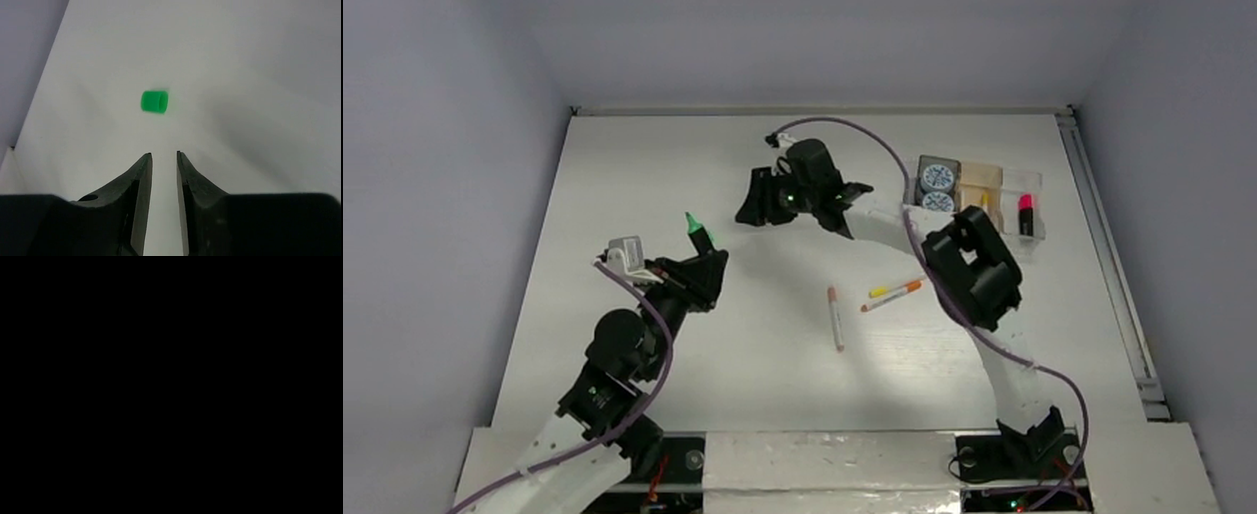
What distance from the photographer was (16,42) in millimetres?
426

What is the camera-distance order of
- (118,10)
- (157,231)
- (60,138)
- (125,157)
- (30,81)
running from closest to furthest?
(157,231), (125,157), (118,10), (60,138), (30,81)

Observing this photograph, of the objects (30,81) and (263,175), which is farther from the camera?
(30,81)

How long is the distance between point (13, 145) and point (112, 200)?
25.62 inches

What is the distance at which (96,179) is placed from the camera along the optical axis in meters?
0.330

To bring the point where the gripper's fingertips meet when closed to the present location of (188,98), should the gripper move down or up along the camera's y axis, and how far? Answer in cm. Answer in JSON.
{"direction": "up", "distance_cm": 5.4}

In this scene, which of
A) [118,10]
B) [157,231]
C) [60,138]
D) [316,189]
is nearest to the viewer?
[316,189]

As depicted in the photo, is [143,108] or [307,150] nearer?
[307,150]

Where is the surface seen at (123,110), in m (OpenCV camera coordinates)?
(-0.069, -0.027, 0.301)

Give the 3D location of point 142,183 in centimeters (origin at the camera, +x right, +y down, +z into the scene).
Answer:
(-1.5, 2.8, 10.7)

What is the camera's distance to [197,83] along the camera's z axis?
0.750 ft

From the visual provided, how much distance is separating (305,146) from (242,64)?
0.301 ft

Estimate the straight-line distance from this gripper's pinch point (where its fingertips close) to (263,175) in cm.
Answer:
9.3

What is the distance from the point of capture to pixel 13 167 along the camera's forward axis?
1.807 ft

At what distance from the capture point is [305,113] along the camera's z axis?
0.165m

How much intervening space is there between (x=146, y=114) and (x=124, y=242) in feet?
0.690

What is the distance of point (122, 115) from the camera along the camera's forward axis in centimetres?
30.1

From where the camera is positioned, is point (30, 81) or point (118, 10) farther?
point (30, 81)

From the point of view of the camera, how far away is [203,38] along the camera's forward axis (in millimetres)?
228

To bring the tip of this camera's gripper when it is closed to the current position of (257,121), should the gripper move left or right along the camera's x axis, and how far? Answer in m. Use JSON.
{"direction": "right", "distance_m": 0.082}

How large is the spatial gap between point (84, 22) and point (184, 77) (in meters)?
0.267

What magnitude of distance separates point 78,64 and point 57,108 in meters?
0.107

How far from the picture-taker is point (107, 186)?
89 mm

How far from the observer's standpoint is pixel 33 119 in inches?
19.66

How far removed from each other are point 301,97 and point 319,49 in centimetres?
3.9

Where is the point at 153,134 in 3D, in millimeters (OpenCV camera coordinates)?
(-23, 6, 263)

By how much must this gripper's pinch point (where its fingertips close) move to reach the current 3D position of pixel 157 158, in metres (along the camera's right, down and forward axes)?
(-0.011, 0.016, 0.106)
